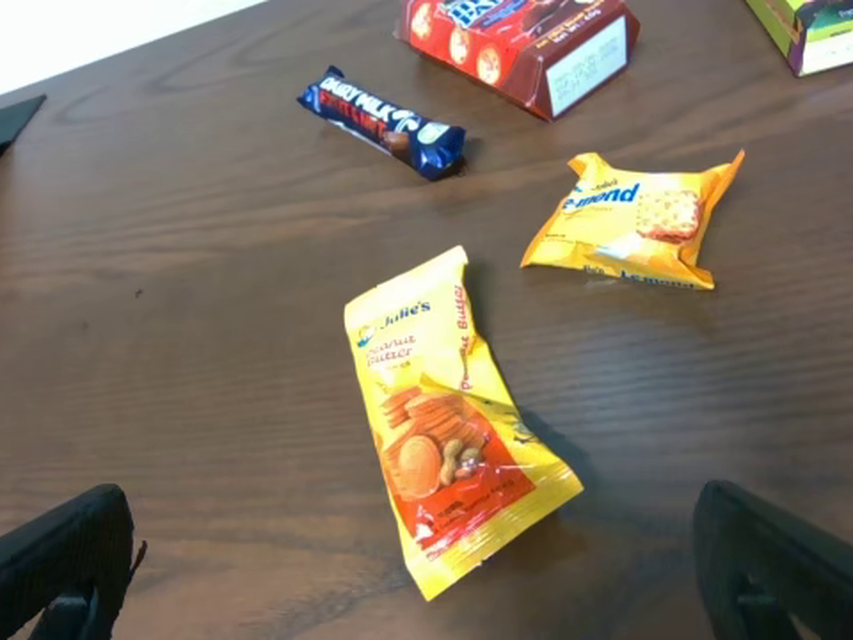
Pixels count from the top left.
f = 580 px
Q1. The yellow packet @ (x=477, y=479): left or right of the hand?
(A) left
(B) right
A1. (B)

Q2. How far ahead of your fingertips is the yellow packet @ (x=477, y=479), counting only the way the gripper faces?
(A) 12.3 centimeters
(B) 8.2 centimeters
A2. (B)

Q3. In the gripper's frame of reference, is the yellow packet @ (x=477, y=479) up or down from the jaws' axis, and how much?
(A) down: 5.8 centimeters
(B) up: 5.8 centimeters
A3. (A)

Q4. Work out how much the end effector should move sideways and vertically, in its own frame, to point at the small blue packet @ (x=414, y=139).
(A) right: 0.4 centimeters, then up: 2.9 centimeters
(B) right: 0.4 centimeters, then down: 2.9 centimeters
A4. (A)

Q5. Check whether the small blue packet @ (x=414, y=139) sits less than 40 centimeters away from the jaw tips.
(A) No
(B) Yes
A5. (B)

